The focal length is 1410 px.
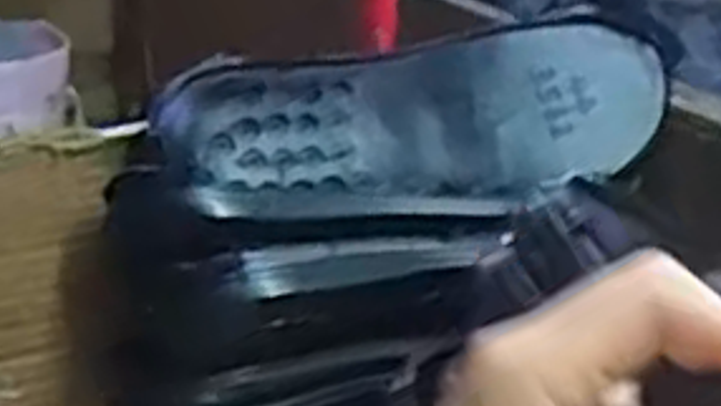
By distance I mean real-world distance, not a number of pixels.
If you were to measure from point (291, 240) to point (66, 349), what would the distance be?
5.46 inches

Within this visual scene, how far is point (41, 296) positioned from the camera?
28.22 inches

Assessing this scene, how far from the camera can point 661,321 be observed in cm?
32.6

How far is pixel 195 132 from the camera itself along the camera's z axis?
70.1cm

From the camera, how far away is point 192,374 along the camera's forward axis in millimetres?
658

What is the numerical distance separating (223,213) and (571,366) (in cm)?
35.3

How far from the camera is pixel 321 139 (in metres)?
0.730

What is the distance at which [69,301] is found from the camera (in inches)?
28.28

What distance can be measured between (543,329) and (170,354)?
14.22 inches

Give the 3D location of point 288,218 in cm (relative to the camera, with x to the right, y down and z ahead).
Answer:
(-3.4, 0.7, 67.8)

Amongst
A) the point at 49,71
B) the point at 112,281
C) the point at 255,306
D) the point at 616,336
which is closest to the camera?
the point at 616,336

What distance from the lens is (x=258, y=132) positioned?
72.2 centimetres

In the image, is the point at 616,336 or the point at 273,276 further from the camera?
the point at 273,276

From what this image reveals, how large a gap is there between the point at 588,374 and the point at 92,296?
42.7 centimetres

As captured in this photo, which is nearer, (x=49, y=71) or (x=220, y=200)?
(x=220, y=200)

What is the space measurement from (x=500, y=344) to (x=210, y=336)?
330 millimetres

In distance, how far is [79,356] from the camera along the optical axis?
72.1cm

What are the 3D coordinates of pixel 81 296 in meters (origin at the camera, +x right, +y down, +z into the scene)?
(-0.141, 0.047, 0.716)

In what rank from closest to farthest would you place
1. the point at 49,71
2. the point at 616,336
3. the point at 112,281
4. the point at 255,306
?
the point at 616,336 → the point at 255,306 → the point at 112,281 → the point at 49,71

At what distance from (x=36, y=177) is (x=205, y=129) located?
0.284ft

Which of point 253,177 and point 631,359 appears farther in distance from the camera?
point 253,177

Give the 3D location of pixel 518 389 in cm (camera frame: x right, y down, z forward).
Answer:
(3.6, 4.3, 32.5)

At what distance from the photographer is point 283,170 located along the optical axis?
722 millimetres
